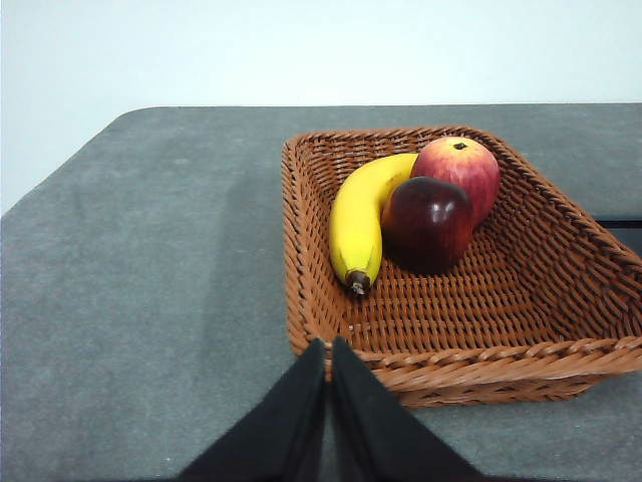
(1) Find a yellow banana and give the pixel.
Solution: (360, 215)
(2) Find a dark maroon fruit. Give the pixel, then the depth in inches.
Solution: (428, 222), 11.7 inches
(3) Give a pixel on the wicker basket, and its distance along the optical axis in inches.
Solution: (461, 351), 7.6 inches
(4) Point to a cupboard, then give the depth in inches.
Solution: Not in view
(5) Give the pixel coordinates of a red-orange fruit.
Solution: (460, 169)
